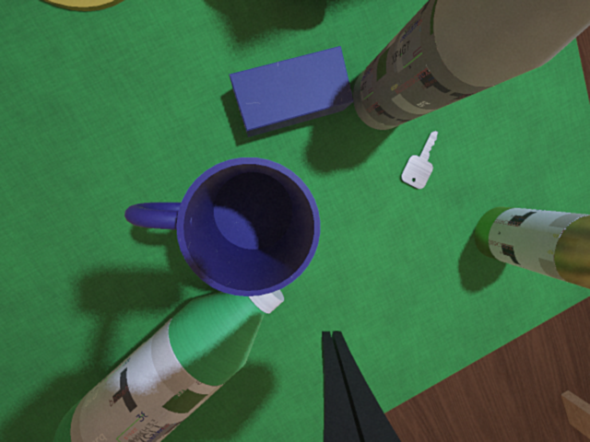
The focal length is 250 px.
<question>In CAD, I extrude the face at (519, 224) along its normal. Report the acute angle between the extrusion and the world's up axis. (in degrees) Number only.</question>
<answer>90</answer>
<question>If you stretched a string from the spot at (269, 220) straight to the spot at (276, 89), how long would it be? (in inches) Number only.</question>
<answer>3.7</answer>
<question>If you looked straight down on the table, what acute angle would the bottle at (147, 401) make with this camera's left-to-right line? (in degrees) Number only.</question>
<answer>41</answer>
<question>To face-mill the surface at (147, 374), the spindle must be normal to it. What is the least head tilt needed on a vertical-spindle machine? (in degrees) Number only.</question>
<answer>38</answer>
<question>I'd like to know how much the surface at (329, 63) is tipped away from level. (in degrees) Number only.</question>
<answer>0</answer>
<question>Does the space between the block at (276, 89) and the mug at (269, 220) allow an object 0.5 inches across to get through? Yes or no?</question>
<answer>yes</answer>
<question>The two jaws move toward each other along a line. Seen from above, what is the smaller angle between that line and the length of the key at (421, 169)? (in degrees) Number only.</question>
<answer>66</answer>
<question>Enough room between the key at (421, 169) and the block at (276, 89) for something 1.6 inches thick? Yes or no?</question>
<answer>yes</answer>
